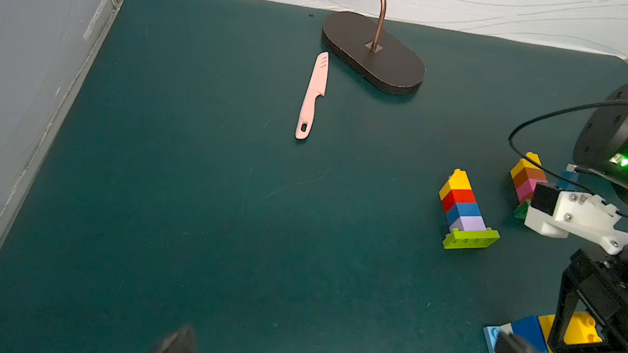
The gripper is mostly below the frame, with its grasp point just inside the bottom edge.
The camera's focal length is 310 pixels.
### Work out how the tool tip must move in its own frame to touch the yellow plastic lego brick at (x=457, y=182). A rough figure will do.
Right by 15 cm, then down by 11 cm, then forward by 32 cm

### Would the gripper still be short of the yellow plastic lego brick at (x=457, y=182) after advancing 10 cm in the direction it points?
Yep

